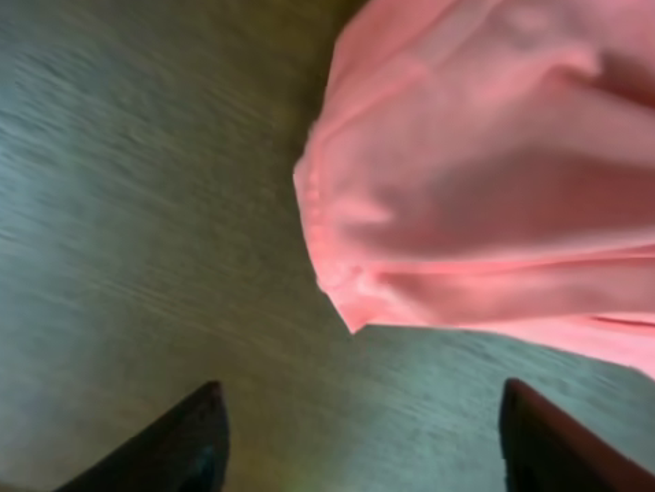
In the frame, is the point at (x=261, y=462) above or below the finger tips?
below
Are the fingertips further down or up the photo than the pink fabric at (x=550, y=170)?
down
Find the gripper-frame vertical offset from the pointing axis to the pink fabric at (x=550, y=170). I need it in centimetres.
3.9 centimeters up
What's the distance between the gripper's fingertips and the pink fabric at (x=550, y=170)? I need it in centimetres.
approx 7.6 centimeters
